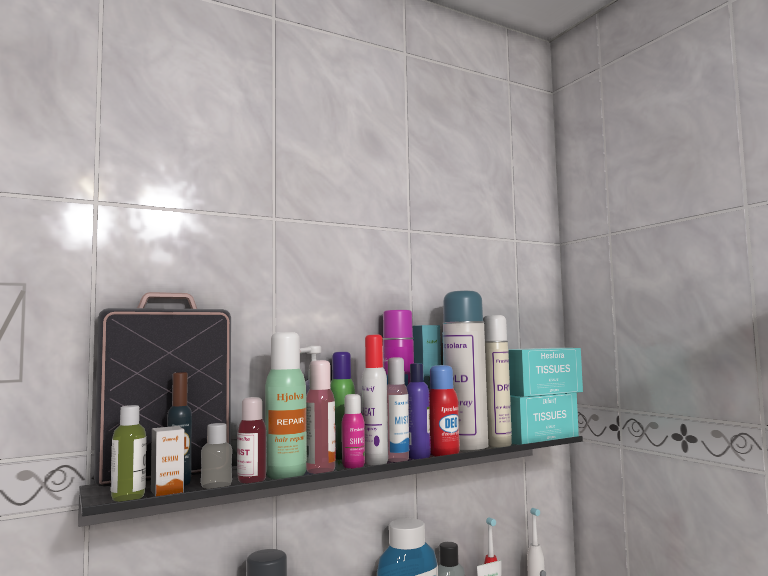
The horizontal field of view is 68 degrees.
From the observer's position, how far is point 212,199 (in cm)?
83.5

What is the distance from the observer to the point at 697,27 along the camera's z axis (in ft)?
3.062

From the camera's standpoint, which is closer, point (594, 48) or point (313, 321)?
point (313, 321)

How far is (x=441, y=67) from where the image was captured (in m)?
1.069

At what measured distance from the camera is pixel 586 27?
3.724 ft

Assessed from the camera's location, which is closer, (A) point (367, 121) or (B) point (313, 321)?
(B) point (313, 321)

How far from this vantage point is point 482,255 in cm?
107.8

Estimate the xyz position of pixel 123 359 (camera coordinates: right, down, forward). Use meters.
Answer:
(-0.334, 0.092, 0.726)

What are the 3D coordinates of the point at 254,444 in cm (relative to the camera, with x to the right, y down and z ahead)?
(-16.4, 19.8, 71.9)

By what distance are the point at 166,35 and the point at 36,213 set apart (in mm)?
316

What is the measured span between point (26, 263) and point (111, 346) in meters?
0.148

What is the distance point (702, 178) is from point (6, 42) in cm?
102.6

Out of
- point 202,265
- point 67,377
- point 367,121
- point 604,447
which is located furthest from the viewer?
point 604,447

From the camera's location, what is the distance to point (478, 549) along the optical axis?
1.014 metres

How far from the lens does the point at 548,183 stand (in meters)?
1.182

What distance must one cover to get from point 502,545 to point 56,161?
0.955m

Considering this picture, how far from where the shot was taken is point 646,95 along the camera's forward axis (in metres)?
1.013

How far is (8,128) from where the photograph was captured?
717 millimetres

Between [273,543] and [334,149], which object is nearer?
[273,543]

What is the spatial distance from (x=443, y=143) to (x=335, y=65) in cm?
24.1

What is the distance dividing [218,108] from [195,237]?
201 millimetres

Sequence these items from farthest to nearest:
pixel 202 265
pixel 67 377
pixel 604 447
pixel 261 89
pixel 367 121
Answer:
pixel 604 447 > pixel 367 121 > pixel 261 89 > pixel 202 265 > pixel 67 377

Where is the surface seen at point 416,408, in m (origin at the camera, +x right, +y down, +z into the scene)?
(0.049, 0.180, 0.847)
